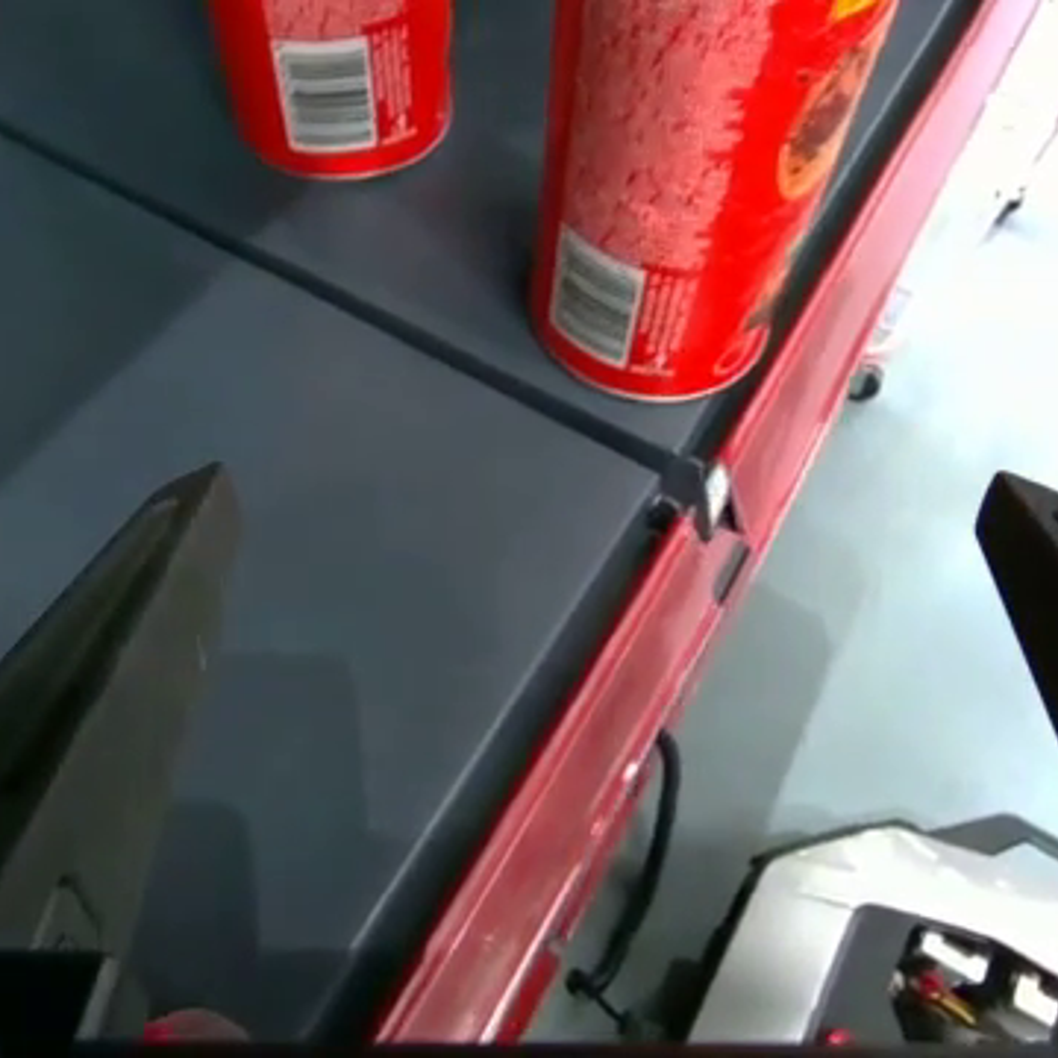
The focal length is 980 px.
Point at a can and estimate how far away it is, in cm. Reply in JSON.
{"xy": [703, 89], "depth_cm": 18.6}
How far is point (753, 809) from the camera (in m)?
1.098
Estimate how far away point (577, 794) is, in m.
0.222
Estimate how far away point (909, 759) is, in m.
1.138
